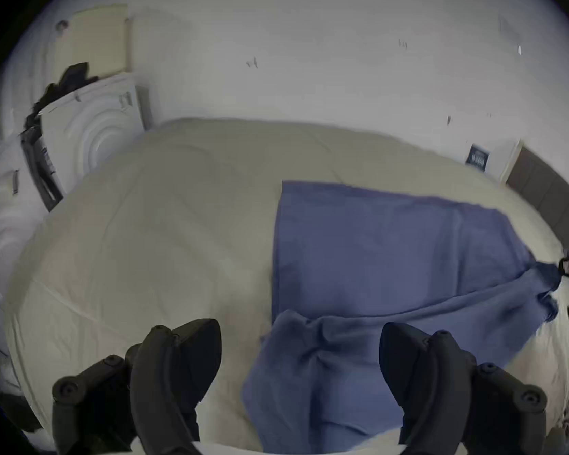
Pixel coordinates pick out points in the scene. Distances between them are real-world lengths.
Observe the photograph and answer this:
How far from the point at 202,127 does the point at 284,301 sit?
70.5 cm

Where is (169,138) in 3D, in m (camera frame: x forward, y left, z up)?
(0.551, 0.398, 0.307)

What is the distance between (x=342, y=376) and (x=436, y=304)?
0.146 m

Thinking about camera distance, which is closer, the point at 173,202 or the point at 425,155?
the point at 173,202

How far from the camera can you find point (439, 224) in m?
0.272

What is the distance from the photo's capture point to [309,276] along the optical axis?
8.03 inches

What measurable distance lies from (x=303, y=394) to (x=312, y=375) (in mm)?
19

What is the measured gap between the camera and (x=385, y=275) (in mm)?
206

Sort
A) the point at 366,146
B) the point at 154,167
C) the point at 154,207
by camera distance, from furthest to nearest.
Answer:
the point at 366,146 > the point at 154,167 > the point at 154,207

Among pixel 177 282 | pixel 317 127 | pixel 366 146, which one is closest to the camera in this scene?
pixel 177 282

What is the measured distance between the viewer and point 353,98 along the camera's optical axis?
2.283 ft

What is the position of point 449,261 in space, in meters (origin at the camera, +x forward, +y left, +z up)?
(0.219, -0.249, -0.048)

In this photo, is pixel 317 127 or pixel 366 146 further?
pixel 317 127

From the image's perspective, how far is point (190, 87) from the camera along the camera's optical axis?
73.3cm

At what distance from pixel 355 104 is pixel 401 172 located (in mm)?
491

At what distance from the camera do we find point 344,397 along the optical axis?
11.7 centimetres

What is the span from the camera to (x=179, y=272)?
0.200 metres

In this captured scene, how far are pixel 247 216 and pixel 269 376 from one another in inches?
7.85

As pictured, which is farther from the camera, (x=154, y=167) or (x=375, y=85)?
(x=375, y=85)

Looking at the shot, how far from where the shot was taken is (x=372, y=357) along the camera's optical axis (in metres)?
0.139

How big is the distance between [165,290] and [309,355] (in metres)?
0.165

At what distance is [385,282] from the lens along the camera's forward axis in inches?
7.81

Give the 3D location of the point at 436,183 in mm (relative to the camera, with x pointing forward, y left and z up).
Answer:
(416, -416, 130)
